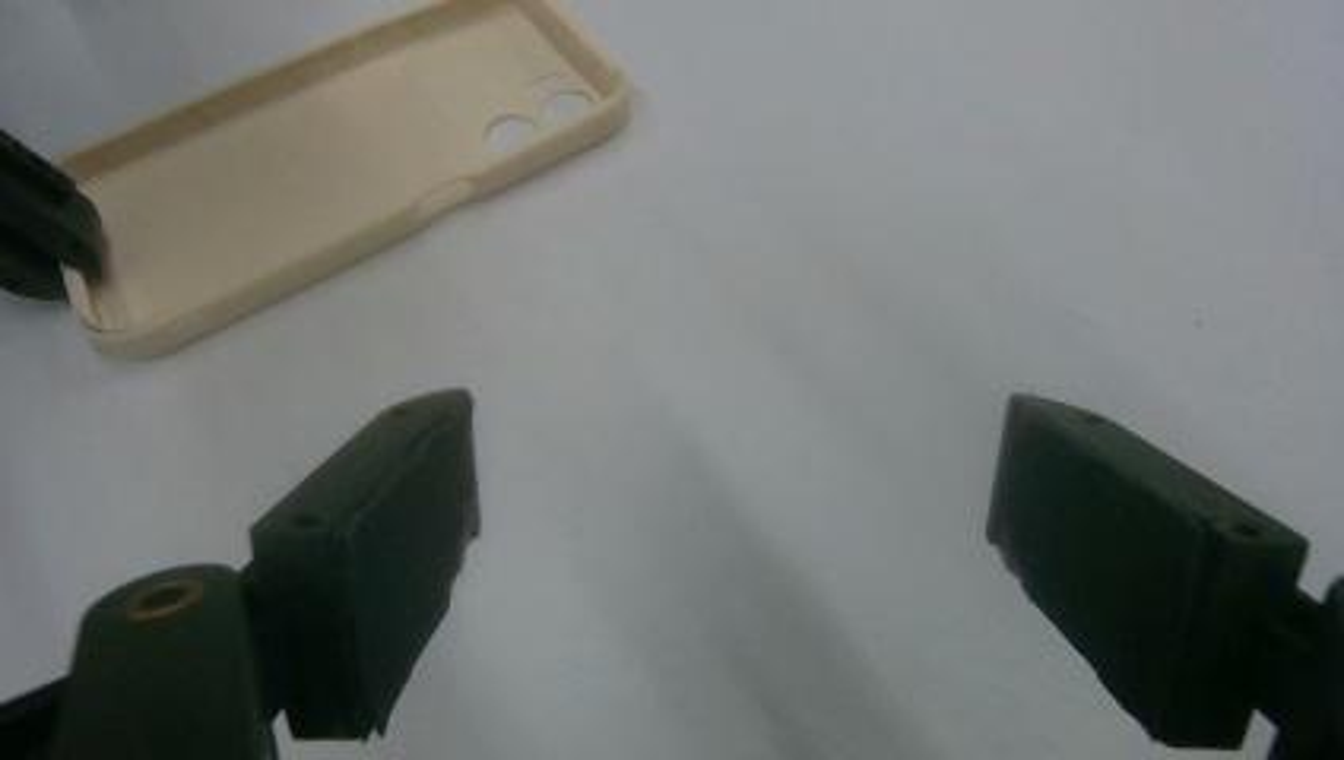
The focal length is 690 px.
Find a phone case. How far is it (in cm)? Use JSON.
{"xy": [331, 175], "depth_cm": 21.4}
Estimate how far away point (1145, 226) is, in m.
0.205
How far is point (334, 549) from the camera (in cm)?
6.2
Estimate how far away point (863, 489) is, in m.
0.169
